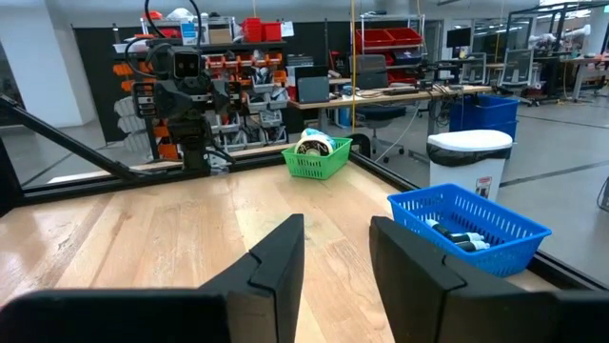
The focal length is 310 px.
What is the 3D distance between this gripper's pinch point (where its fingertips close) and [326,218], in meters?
0.390

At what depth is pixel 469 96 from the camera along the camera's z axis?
9.347ft

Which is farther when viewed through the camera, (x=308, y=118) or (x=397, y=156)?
(x=308, y=118)

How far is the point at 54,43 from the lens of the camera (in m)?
4.073

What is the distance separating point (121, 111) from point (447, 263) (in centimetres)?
292.0

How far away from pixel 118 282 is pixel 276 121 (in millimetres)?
2001

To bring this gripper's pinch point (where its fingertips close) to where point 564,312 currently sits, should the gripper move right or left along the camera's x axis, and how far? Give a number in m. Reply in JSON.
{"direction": "right", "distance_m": 0.019}

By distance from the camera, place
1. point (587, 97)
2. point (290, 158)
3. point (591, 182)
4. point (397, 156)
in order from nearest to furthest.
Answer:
point (290, 158) → point (591, 182) → point (397, 156) → point (587, 97)

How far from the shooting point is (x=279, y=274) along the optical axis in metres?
0.063

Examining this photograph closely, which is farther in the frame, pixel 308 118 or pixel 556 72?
pixel 556 72

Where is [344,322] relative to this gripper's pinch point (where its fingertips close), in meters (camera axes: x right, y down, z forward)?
(0.027, 0.126, 0.186)

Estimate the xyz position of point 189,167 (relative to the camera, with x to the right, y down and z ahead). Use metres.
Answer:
(-0.268, -0.013, 0.710)

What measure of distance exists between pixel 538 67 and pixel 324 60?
3475 mm

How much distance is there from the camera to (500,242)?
37.3 centimetres

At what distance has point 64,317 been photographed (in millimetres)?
35

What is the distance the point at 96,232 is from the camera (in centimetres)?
49.9

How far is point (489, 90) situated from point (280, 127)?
201.0 centimetres

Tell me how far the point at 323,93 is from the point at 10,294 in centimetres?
212.4

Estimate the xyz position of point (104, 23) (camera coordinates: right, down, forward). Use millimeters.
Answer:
(-2555, -1893, 3853)

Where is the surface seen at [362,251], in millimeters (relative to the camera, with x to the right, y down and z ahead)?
(74, 102, 404)

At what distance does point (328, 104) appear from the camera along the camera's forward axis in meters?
2.273

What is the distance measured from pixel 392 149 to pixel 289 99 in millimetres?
1602

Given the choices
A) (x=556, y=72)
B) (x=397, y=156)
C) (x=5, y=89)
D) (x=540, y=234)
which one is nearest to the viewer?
(x=540, y=234)

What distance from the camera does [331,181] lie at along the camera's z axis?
64.4cm

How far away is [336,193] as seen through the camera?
22.85 inches

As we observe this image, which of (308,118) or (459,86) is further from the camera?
(308,118)

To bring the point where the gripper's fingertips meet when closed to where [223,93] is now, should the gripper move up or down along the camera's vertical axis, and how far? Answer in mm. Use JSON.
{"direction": "up", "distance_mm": 151}
